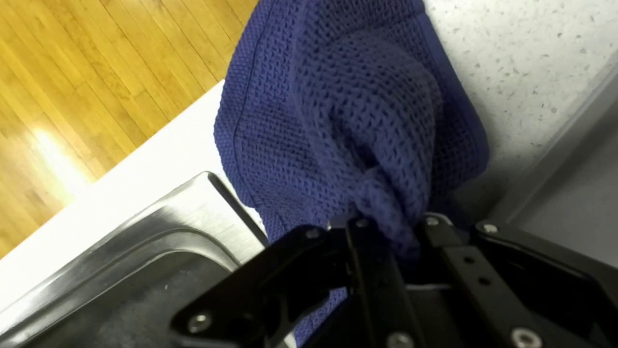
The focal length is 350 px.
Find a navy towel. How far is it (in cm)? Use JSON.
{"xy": [350, 133], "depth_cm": 14.3}
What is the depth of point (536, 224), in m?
0.225
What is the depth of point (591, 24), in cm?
19.0
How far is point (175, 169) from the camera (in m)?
0.269
